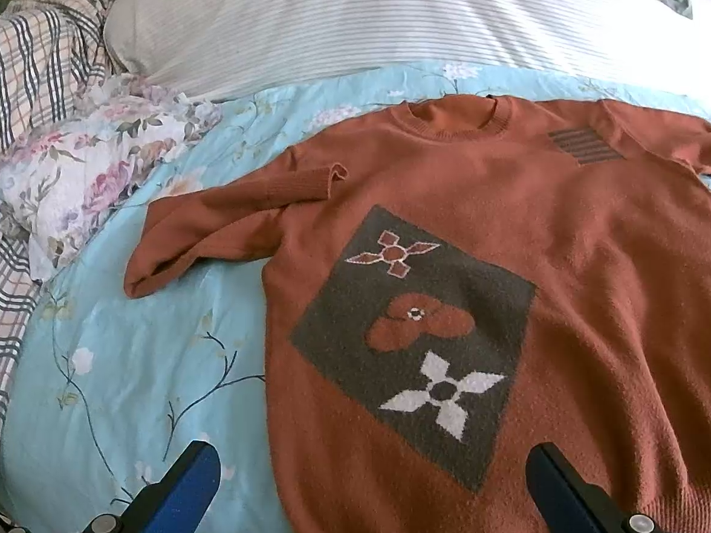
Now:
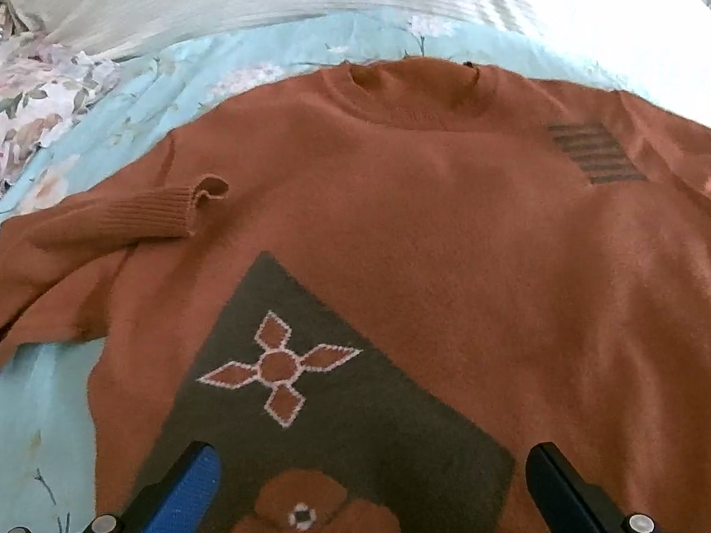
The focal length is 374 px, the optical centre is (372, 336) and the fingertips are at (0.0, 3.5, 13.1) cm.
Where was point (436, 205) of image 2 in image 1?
[476, 180]
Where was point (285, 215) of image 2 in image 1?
[386, 187]
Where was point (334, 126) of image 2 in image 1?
[406, 141]
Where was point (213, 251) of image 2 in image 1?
[342, 205]
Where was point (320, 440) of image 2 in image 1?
[422, 280]
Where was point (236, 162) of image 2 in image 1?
[347, 162]
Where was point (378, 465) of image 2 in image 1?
[458, 287]
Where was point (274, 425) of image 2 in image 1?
[394, 278]
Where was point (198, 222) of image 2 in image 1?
[332, 190]
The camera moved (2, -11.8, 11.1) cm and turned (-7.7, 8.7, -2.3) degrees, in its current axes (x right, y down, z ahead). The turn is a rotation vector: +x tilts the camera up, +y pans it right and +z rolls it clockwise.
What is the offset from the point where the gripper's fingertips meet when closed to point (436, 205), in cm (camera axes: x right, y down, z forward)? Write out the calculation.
Match in image 1: (476, 180)
Lens distortion: too large to triangulate
Depth by eye ≈ 21.7 cm
Right of the camera ≈ 3.9 cm
Down from the camera ≈ -8.1 cm
From the fingertips = (right, down, depth) - fingertips = (3.9, -8.1, 21.7) - (0.0, 3.5, 13.1) = (3.9, -11.6, 8.6) cm
Between the fingers? no
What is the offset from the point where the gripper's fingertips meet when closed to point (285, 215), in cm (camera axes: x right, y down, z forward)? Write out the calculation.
Match in image 1: (386, 187)
Lens distortion: too large to triangulate
Depth by eye ≈ 20.3 cm
Right of the camera ≈ -5.0 cm
Down from the camera ≈ -7.0 cm
From the fingertips = (right, down, depth) - fingertips = (-5.0, -7.0, 20.3) - (0.0, 3.5, 13.1) = (-5.0, -10.5, 7.2) cm
Between the fingers? no
